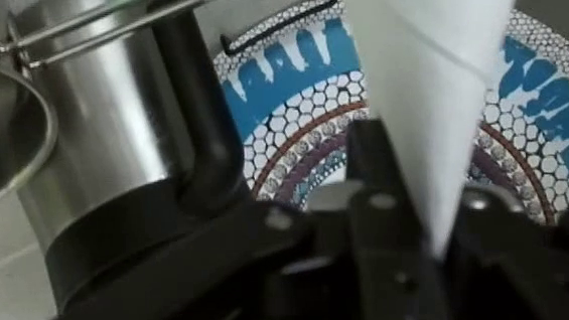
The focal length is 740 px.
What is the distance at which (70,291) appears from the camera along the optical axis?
1.400 ft

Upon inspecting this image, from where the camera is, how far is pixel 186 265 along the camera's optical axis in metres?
0.109

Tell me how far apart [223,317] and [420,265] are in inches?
1.23

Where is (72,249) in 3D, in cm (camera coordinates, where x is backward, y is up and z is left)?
(-42.8, -5.1, 12.3)

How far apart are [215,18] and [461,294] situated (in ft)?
1.530

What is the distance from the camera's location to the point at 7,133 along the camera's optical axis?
1.416 feet

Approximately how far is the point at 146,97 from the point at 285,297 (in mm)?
338

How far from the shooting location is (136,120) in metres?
0.439

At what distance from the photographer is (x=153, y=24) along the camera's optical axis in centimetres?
45.9

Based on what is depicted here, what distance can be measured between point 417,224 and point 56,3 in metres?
0.383

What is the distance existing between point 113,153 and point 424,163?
1.064 feet

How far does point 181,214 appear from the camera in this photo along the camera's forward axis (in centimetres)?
43.1

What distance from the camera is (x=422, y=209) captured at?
0.133 m

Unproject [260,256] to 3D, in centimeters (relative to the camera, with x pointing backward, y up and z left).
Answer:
(-11.3, -1.4, 0.4)

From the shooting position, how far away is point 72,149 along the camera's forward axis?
0.433 metres

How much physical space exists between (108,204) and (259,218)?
32.1 cm

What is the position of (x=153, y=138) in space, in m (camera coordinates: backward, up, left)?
(-0.441, 0.013, 0.079)

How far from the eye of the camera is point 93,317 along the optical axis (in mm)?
97
